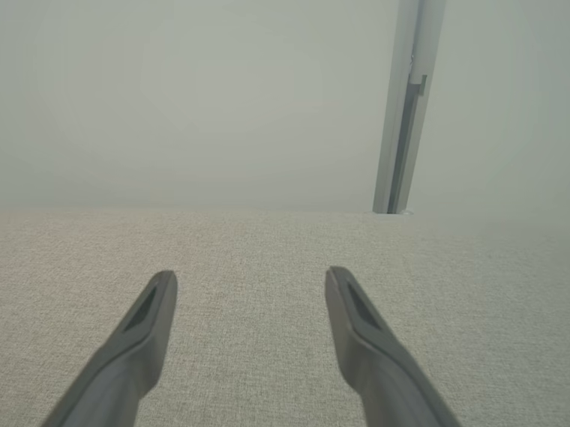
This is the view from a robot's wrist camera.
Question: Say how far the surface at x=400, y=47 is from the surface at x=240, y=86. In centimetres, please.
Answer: Approximately 27.6 centimetres.

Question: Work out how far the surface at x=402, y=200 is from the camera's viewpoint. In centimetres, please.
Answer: Approximately 77.2 centimetres.

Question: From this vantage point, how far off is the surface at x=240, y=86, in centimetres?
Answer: Approximately 68.6 centimetres.

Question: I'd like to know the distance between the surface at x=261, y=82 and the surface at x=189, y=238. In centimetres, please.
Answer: Approximately 39.7 centimetres.

